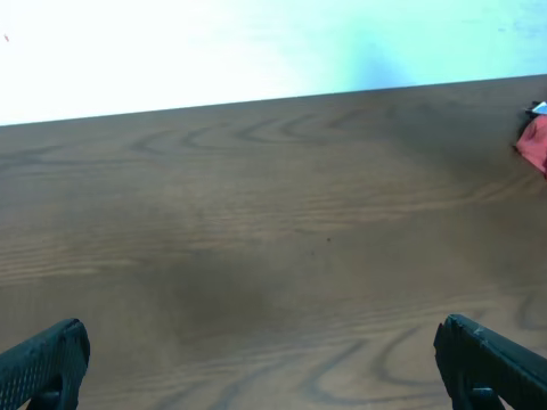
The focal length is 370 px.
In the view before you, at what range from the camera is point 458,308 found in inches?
21.54

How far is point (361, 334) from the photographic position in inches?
20.07

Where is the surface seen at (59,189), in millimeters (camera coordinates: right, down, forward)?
(-357, -26, 607)

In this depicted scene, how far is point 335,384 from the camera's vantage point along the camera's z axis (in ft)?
1.529

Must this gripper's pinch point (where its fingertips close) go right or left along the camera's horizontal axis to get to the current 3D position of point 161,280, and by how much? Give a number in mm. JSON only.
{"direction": "left", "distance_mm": 158}

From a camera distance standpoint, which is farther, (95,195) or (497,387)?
(95,195)

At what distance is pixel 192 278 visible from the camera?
0.534 metres

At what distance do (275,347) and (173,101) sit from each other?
1.707ft

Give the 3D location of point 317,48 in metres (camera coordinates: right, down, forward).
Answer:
(0.087, -0.313, 0.741)

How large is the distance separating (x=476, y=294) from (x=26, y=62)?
0.822m

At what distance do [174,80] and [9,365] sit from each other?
0.717 m

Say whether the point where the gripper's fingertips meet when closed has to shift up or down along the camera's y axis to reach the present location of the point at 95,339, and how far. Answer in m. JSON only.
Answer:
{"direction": "down", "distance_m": 0.140}

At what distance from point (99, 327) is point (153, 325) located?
0.227ft

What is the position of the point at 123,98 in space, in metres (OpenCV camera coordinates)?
(-0.293, -0.208, 0.713)

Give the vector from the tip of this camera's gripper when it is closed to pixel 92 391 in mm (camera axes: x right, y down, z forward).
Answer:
(-212, 189, 338)

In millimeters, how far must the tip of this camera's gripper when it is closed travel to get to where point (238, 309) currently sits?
435

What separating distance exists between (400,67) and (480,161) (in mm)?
271

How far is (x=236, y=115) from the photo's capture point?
0.763 m

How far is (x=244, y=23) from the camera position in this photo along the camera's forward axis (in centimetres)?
66.2

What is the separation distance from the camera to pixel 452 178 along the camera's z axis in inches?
28.01

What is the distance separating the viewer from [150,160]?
26.28 inches

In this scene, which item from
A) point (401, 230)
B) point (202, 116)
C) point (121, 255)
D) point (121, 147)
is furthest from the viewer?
point (202, 116)

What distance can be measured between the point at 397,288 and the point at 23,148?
68.5cm

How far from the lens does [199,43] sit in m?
0.670

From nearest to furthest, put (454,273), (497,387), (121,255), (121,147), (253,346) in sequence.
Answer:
1. (497,387)
2. (253,346)
3. (121,255)
4. (454,273)
5. (121,147)

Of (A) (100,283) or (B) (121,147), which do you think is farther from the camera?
(B) (121,147)

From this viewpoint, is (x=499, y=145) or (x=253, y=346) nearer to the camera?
(x=253, y=346)
